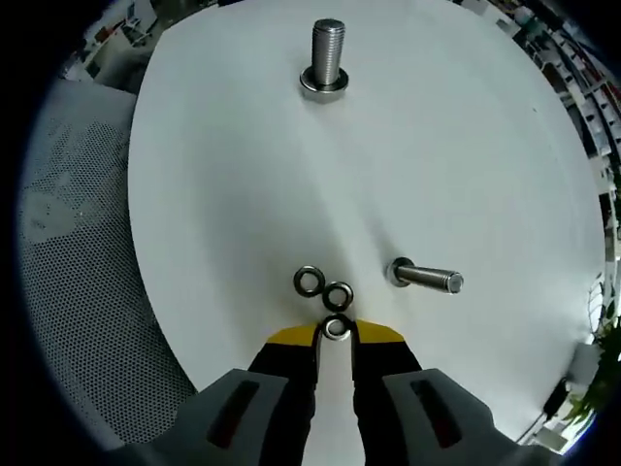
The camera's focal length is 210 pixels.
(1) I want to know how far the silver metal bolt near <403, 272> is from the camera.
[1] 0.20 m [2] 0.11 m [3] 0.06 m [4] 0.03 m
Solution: [2] 0.11 m
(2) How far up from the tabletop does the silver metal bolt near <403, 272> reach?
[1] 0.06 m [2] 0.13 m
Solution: [1] 0.06 m
